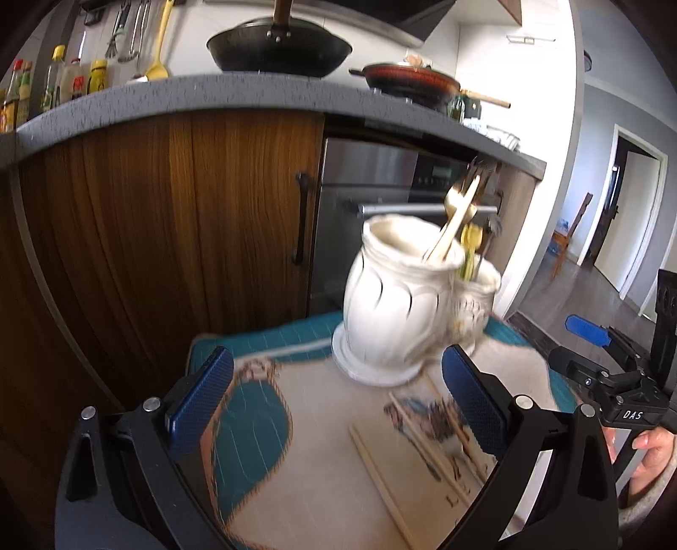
The actual distance between point [404, 258] and point [462, 334] is close to 5.0 inches.
From the viewpoint of this photo, point [200, 185] is 11.5 inches away.
Along the camera's viewing axis, point [227, 251] is 14.3 inches out.
